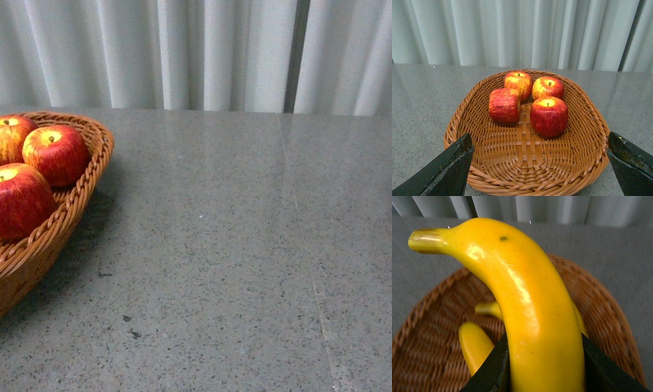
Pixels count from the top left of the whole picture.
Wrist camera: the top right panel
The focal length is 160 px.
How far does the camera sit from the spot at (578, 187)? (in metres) roughly 0.159 m
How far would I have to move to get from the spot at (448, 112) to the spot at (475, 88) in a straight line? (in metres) roughly 0.097 m
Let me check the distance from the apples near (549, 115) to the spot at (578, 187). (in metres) roughly 0.119 m
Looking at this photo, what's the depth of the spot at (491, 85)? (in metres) roughly 0.400 m
